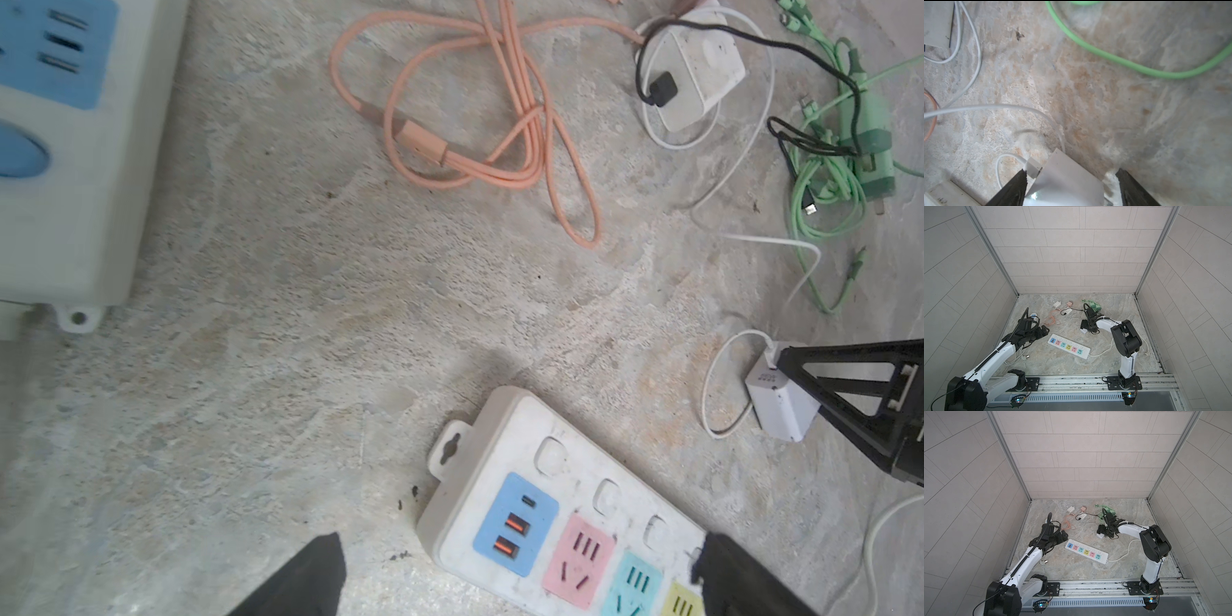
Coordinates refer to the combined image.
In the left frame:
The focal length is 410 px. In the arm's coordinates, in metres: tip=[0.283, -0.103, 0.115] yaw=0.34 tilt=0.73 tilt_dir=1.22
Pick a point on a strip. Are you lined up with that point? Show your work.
Strip: at (577, 539)
Going straight down, the gripper lands at: (398, 455)
Gap right in the image ≈ 0.079 m
Gap up in the image ≈ -0.043 m
Image right, in the arm's axes = (cos(yaw), sin(yaw)) = (cos(0.34), sin(0.34)) = (0.943, 0.333)
Image up, in the arm's axes = (-sin(yaw), cos(yaw)) = (-0.333, 0.943)
Move = gap right · image right + gap up · image up = 0.079 · (0.943, 0.333) + (-0.043) · (-0.333, 0.943) = (0.089, -0.014) m
New position = tip + move = (0.283, -0.103) + (0.089, -0.014) = (0.372, -0.117) m
Length of the move = √(0.089² + (-0.014)²) = 0.090 m
Lined up (within 0.02 m)? 0.090 ≥ 0.02, so no
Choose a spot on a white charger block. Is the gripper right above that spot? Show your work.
White charger block: at (780, 403)
Going straight down, the gripper lands at: (398, 455)
Gap right in the image ≈ 0.272 m
Gap up in the image ≈ 0.008 m
Image right, in the arm's axes = (cos(yaw), sin(yaw)) = (cos(0.34), sin(0.34)) = (0.943, 0.333)
Image up, in the arm's axes = (-sin(yaw), cos(yaw)) = (-0.333, 0.943)
Move = gap right · image right + gap up · image up = 0.272 · (0.943, 0.333) + 0.008 · (-0.333, 0.943) = (0.254, 0.098) m
New position = tip + move = (0.283, -0.103) + (0.254, 0.098) = (0.537, -0.005) m
Length of the move = √(0.254² + 0.098²) = 0.272 m
Lined up (within 0.02 m)? 0.272 ≥ 0.02, so no
